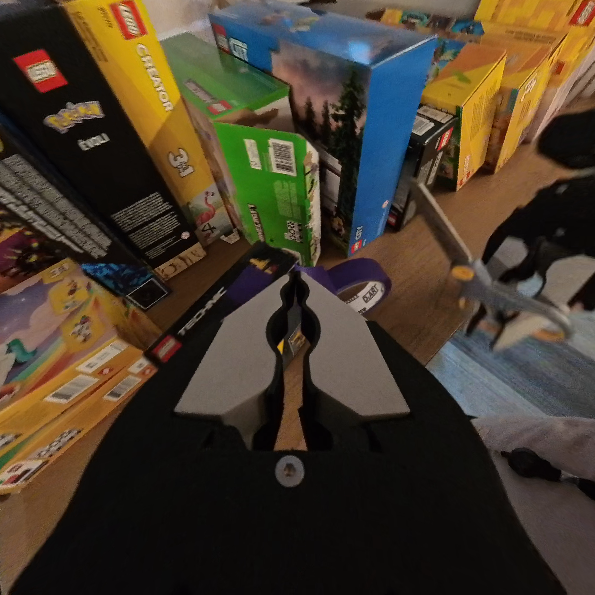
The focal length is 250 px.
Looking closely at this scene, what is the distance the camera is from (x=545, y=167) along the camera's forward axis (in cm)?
43.5

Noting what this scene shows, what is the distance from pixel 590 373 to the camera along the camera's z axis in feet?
4.342

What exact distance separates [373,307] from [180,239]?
0.276m

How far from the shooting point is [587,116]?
0.504 ft

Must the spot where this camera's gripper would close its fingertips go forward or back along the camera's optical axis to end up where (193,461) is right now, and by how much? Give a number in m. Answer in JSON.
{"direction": "back", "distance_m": 0.101}

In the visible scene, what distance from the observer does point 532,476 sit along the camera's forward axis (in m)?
0.248

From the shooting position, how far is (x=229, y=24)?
0.915 feet

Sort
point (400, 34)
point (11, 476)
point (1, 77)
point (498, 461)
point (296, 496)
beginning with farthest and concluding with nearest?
point (498, 461) > point (11, 476) > point (400, 34) > point (1, 77) > point (296, 496)

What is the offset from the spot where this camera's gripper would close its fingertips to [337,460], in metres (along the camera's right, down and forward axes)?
(0.009, 0.048, -0.101)

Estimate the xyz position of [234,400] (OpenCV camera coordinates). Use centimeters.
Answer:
(-1.7, 2.8, 6.8)

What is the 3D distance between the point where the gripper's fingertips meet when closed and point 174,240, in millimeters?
258

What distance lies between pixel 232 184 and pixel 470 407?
1560 millimetres

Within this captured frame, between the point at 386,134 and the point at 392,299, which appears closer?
the point at 386,134

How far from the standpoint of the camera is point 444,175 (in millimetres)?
404

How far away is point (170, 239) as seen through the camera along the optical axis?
0.334 meters

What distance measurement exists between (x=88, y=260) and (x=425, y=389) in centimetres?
32.0

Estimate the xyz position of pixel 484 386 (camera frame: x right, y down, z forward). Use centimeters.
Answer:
(99.8, 47.7, 133.2)

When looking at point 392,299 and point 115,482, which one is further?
point 392,299

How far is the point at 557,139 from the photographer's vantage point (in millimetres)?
166

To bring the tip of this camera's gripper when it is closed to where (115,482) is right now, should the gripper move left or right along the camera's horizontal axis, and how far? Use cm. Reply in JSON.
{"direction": "left", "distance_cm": 3.7}

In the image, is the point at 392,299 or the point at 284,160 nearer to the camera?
the point at 284,160

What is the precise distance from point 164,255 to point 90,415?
0.202 m

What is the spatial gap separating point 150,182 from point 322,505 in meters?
0.328

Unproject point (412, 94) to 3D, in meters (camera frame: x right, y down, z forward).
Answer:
(0.104, -0.184, 0.226)

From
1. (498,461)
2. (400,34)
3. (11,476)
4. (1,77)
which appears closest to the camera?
(1,77)

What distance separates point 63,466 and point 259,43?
481mm

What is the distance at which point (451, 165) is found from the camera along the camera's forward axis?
370 mm
